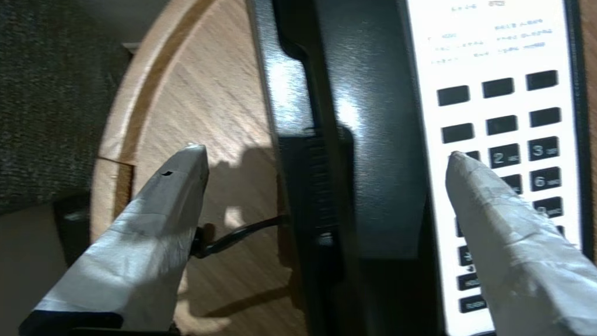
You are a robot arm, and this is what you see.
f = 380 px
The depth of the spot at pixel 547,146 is 0.18 meters.
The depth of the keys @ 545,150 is 0.18 meters.
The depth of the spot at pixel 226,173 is 0.22 meters.
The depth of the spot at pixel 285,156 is 0.17 meters.
